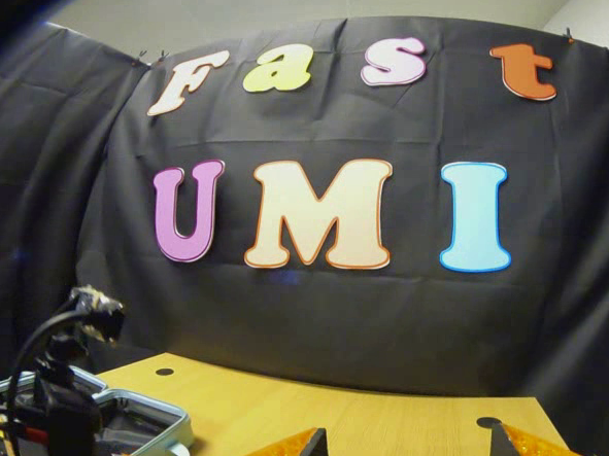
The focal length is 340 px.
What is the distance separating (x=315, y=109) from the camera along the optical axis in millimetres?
954

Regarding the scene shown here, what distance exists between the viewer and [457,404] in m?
0.62

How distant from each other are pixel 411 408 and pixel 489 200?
24.57 inches

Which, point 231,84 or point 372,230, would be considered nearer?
point 372,230

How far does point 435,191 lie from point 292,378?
68.5 centimetres

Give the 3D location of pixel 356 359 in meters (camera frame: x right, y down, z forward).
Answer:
(0.118, 0.377, 0.773)

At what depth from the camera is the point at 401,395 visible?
27.76 inches

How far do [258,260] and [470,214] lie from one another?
0.57 m

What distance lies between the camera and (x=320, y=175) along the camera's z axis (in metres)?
0.90

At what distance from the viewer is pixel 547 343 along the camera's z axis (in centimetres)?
64.4

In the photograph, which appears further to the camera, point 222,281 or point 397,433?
point 222,281

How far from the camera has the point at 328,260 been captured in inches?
33.02

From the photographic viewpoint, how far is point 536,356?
2.129ft

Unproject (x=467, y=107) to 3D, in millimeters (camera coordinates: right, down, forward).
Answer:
(431, -421, 827)

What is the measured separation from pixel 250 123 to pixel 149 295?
68.3 centimetres

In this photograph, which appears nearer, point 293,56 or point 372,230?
point 372,230

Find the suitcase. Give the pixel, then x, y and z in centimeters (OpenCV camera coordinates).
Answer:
[149,421], at (-34.5, 38.3, 49.6)

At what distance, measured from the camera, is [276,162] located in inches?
36.75
